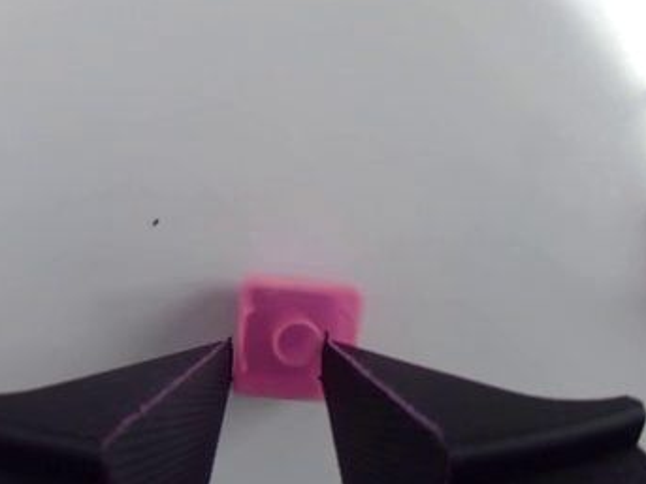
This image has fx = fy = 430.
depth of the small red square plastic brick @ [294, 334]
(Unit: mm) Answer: ~108 mm.
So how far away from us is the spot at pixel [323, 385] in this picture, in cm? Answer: ~10.7 cm.
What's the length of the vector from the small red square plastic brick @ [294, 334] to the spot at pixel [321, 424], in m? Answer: ~0.047 m.
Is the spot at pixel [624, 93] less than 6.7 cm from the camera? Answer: No.
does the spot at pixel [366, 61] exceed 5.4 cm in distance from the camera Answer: Yes.
